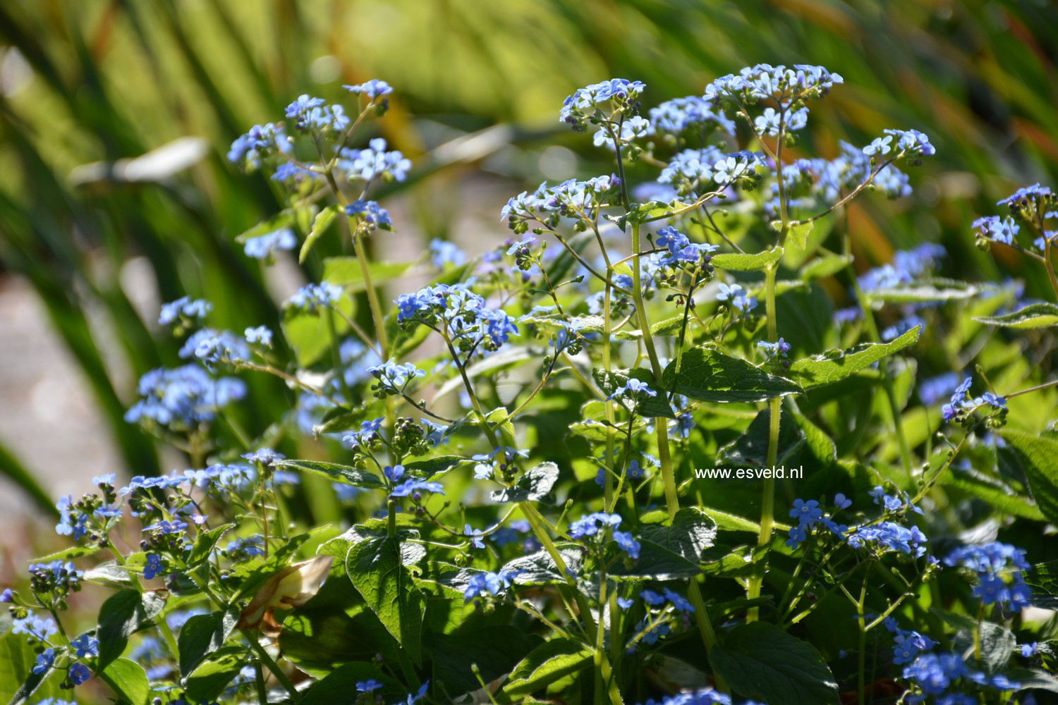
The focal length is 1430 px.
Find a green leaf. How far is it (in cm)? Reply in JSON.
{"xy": [723, 378], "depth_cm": 61.4}
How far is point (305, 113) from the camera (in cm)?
70.3
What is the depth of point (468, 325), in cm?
62.5
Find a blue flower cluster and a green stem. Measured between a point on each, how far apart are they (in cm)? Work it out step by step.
Blue flower cluster: at (774, 84), depth ≈ 65.9 cm
Green stem: at (771, 461), depth ≈ 65.5 cm
Gap across the image ≈ 17.4 cm
Depth gap = 65.9 − 65.5 = 0.4 cm
Total distance = √(gap across the image² + depth gap²) = √(17.4² + 0.4²) = 17.4 cm
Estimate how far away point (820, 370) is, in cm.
65.2
